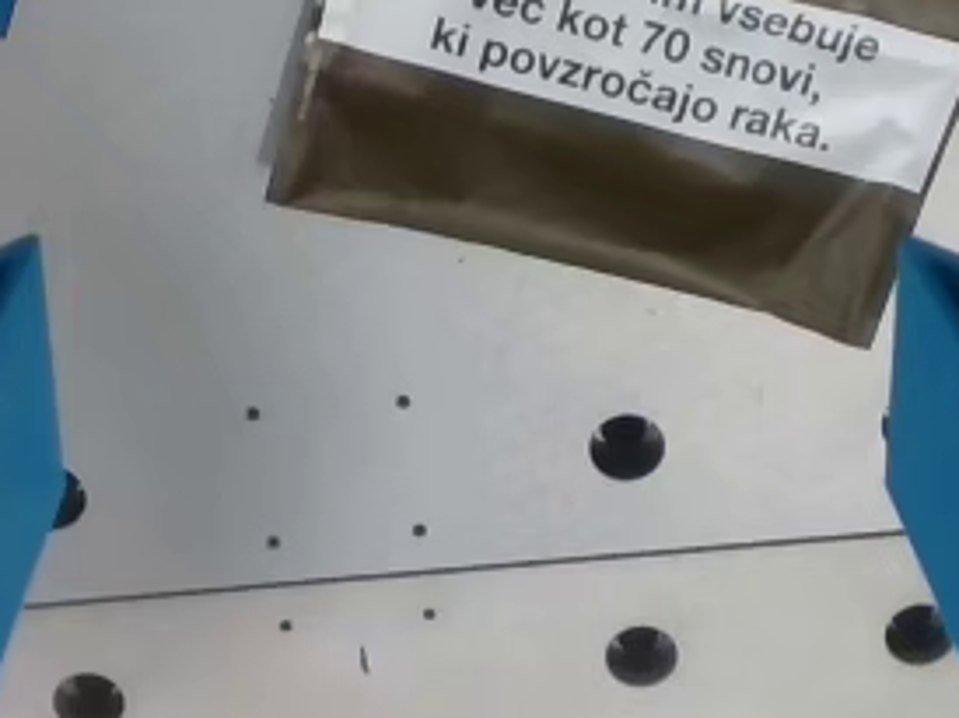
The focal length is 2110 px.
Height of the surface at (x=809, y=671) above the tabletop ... 0 millimetres.
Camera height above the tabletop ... 440 millimetres.
